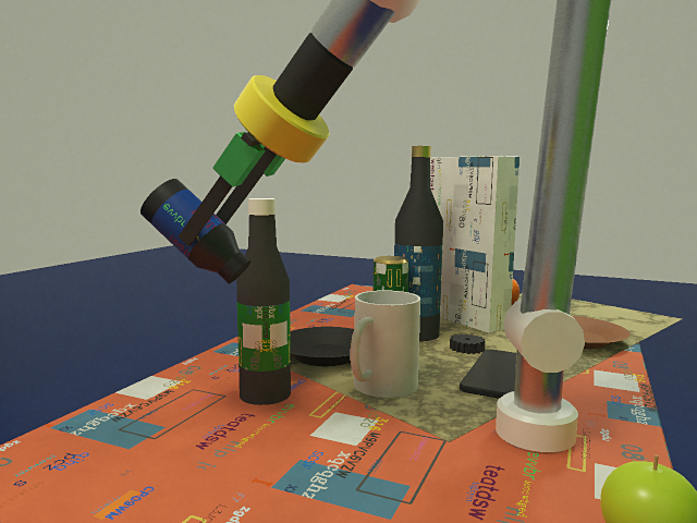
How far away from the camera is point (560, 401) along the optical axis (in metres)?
0.532

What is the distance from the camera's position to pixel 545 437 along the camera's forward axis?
511mm

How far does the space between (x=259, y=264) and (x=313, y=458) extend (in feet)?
0.701

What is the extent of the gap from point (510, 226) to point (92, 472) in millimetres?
685

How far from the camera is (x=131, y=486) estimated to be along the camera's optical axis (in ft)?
1.521

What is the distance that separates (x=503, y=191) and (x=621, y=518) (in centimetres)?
58.6

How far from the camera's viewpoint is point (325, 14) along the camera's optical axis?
0.419 meters

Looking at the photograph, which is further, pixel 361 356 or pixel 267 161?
pixel 361 356

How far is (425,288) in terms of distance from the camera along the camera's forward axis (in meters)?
0.845

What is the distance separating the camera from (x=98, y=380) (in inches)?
95.10

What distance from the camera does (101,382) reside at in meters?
2.391

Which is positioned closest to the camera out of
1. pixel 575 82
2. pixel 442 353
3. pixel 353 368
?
pixel 575 82

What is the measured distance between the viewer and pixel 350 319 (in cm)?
98.3

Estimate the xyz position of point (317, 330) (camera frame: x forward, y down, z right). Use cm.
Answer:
(84.7, 10.6, -4.8)

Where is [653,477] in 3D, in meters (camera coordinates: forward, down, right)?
(0.371, 0.147, 0.208)

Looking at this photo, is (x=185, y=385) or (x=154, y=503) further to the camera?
(x=185, y=385)

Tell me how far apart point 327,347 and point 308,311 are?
0.764 feet
